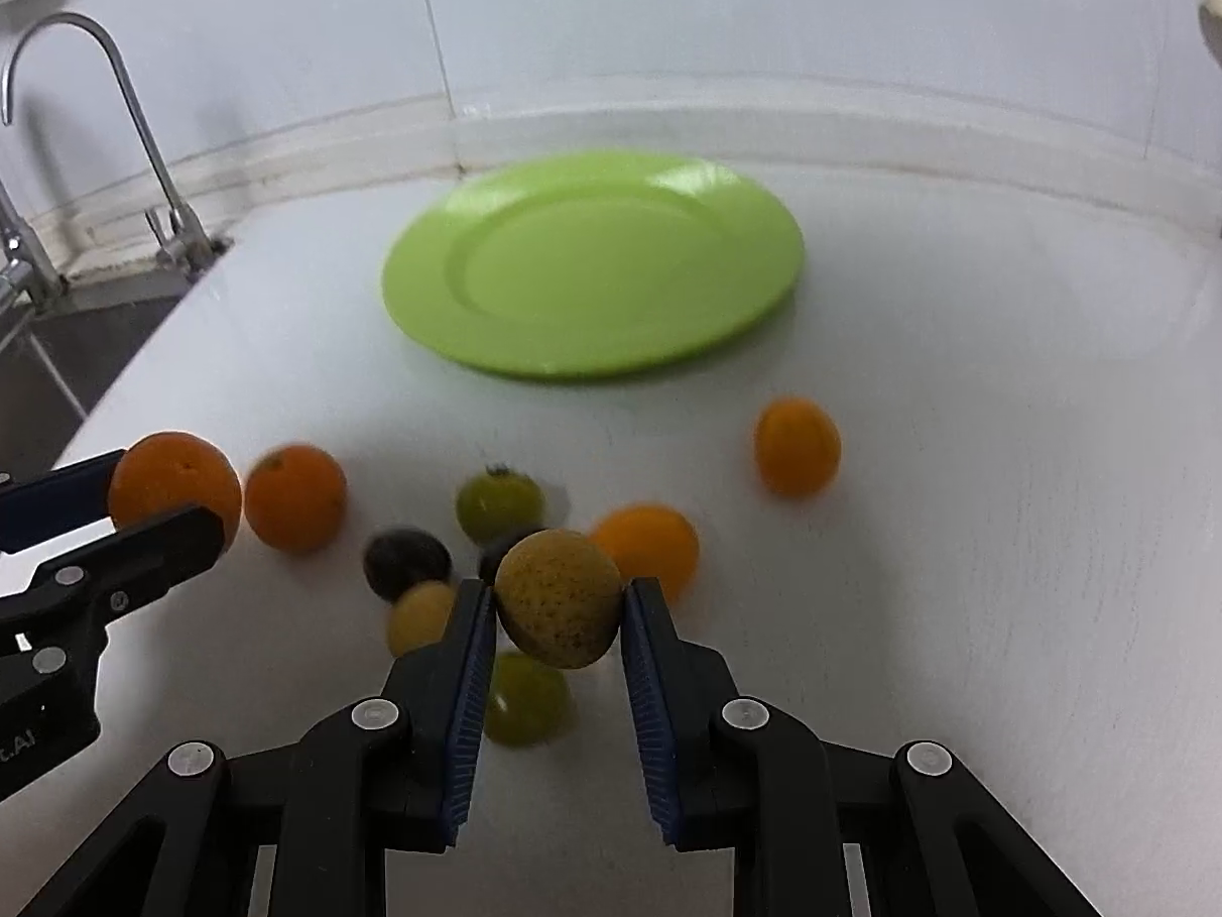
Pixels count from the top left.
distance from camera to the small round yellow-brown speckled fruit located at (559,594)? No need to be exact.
11 cm
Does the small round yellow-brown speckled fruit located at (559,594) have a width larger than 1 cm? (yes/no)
yes
